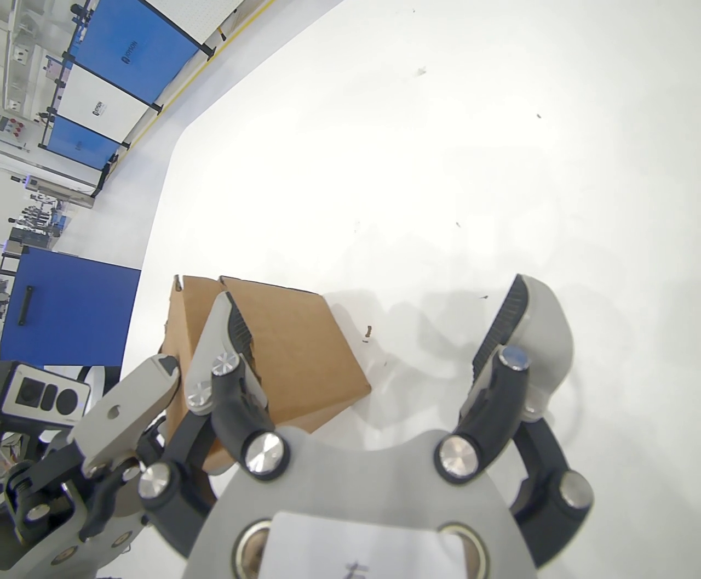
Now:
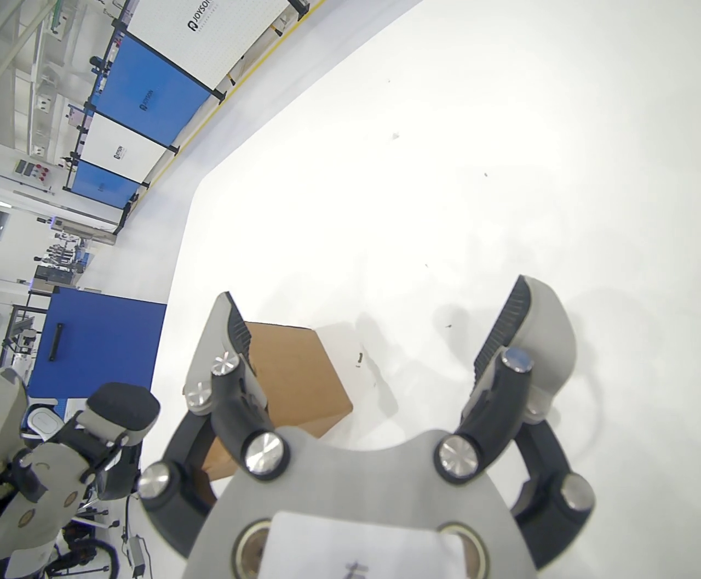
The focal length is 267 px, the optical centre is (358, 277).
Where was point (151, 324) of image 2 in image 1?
[125, 291]
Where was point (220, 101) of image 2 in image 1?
[209, 57]
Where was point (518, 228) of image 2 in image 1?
[583, 178]
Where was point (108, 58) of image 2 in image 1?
[90, 6]
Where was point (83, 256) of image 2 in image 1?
[60, 219]
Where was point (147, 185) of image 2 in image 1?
[127, 145]
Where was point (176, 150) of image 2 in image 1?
[159, 109]
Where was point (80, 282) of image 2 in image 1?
[56, 246]
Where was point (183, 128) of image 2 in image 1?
[167, 84]
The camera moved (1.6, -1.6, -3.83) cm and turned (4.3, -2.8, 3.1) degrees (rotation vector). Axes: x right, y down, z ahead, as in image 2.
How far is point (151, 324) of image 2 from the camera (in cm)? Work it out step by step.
Match in image 1: (125, 291)
Lens distortion: too large to triangulate
Depth ≈ 111.9 cm
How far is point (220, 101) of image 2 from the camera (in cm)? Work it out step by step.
Match in image 1: (209, 57)
Lens distortion: too large to triangulate
Depth ≈ 310.7 cm
